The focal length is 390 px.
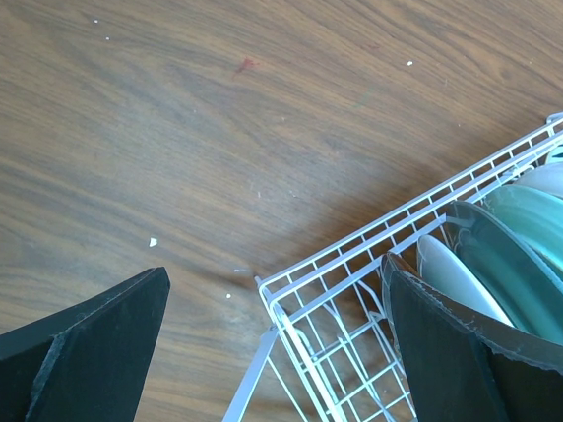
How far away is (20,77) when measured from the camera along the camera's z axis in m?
0.338

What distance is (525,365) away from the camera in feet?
0.198

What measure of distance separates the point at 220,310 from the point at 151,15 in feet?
0.932

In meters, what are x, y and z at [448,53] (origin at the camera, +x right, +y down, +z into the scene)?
(0.185, -0.175, 0.416)

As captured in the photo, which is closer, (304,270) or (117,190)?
(117,190)

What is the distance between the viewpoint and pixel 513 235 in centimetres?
24.2

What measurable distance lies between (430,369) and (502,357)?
3.8cm

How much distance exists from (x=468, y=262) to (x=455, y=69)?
249 mm

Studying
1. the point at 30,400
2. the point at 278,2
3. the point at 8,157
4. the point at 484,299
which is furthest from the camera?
the point at 278,2

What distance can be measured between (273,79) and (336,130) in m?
0.081

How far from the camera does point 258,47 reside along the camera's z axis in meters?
0.376

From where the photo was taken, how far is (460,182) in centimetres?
41.9

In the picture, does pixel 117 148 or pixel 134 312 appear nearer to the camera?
pixel 134 312

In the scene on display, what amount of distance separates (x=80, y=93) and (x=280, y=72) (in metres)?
0.184

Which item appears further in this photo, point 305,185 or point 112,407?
point 305,185

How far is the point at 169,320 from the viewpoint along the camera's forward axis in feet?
1.201

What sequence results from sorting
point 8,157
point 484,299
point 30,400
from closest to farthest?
point 30,400, point 484,299, point 8,157

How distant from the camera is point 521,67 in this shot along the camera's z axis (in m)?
0.435

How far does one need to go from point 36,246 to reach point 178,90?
18.8 centimetres

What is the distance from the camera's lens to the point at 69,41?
345mm

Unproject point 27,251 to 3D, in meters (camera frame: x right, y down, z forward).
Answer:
(-0.222, 0.035, 0.342)

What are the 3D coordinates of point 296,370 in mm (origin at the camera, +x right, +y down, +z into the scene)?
(16, 162, 386)

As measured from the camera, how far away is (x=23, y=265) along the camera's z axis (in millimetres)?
342
